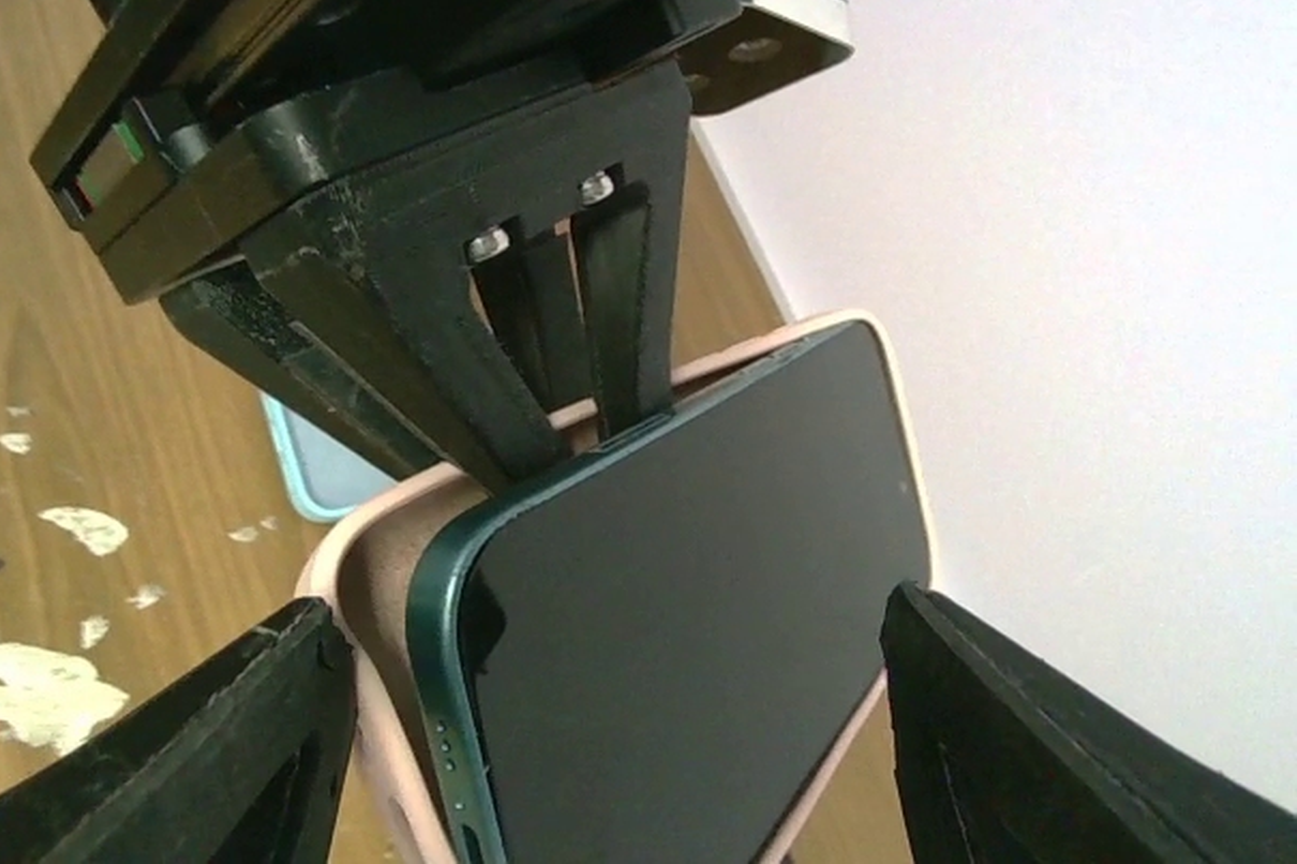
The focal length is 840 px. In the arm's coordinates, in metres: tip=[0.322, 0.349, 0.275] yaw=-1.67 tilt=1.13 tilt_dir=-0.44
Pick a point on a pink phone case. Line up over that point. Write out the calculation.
Pink phone case: pixel (365, 558)
Going straight down, the gripper lands at: (577, 655)
Offset right in the picture ≈ -0.024 m
Offset up in the picture ≈ 0.011 m
Picture right, in the arm's axes = (cos(yaw), sin(yaw)) = (cos(-1.67), sin(-1.67)) = (-0.099, -0.995)
Picture up, in the arm's axes = (-sin(yaw), cos(yaw)) = (0.995, -0.099)
Move = offset right * picture right + offset up * picture up = -0.024 * (-0.099, -0.995) + 0.011 * (0.995, -0.099) = (0.013, 0.023) m
New position = tip + move = (0.322, 0.349) + (0.013, 0.023) = (0.335, 0.372) m
Distance to move = sqrt(0.013^2 + 0.023^2) = 0.026 m
Lined up already (within 0.02 m)? 0.026 >= 0.02, so no
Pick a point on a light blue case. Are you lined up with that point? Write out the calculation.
Light blue case: pixel (326, 477)
Going straight down, the gripper lands at: (577, 655)
Offset right in the picture ≈ 0.028 m (as if seen from straight overhead; perspective puts the point's pixel left of the landing spot)
Offset up in the picture ≈ 0.118 m
Picture right, in the arm's axes = (cos(yaw), sin(yaw)) = (cos(-1.67), sin(-1.67)) = (-0.099, -0.995)
Picture up, in the arm's axes = (-sin(yaw), cos(yaw)) = (0.995, -0.099)
Move = offset right * picture right + offset up * picture up = 0.028 * (-0.099, -0.995) + 0.118 * (0.995, -0.099) = (0.115, -0.040) m
New position = tip + move = (0.322, 0.349) + (0.115, -0.040) = (0.437, 0.309) m
Distance to move = sqrt(0.115^2 + (-0.040)^2) = 0.122 m
Lined up (within 0.02 m)? 0.122 >= 0.02, so no
